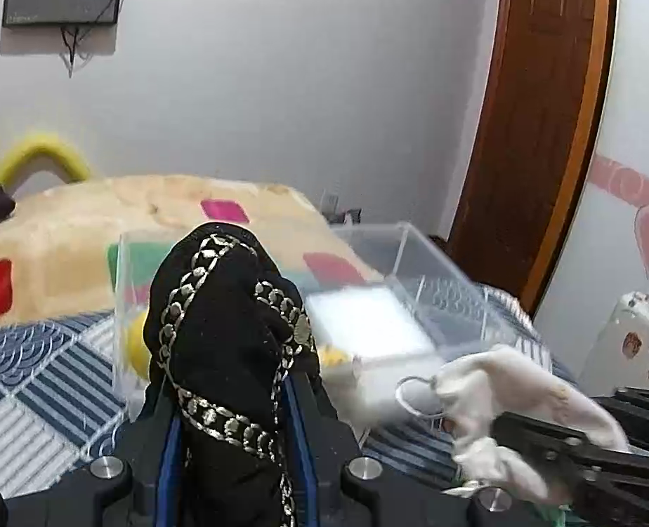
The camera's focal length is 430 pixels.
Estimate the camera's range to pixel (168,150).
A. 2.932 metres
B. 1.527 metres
B

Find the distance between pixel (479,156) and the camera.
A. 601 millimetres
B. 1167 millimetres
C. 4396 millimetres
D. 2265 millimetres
D

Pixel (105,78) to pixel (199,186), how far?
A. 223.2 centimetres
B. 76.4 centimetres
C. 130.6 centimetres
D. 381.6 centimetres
B

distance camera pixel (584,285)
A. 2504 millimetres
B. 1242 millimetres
B

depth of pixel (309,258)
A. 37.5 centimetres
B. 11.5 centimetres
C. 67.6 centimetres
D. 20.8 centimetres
A

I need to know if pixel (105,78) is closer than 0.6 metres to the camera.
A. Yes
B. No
B

